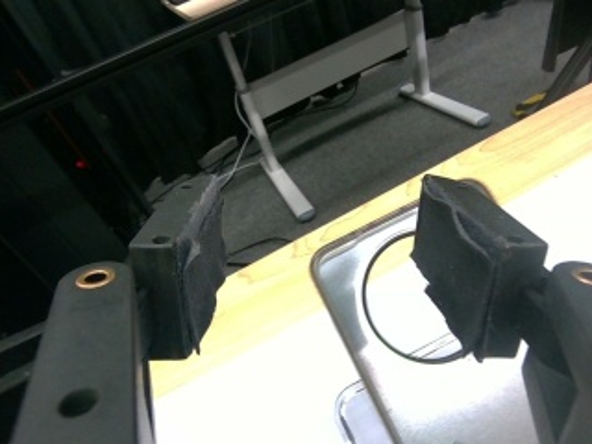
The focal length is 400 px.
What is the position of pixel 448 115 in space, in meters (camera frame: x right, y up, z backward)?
(0.630, 0.440, -1.658)

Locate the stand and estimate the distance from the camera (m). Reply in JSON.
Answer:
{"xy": [365, 306], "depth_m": 0.161}

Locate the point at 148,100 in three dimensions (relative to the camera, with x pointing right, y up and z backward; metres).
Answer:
(-0.642, 0.529, -1.744)

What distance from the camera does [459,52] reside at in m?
2.037

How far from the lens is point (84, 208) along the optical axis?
118.2 centimetres

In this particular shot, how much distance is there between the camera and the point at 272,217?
5.006ft

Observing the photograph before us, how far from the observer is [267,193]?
1.653 meters

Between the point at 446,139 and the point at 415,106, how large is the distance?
1.048ft

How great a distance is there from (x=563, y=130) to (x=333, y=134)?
1482 millimetres

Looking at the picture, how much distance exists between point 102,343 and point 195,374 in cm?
24.8

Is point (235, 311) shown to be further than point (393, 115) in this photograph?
No

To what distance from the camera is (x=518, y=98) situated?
1.576m

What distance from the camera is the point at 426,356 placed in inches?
6.27

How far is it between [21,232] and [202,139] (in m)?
1.061

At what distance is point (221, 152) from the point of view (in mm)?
2035

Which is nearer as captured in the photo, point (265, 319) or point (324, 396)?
point (324, 396)

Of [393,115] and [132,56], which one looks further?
[393,115]

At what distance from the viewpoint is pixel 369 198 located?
1425 millimetres
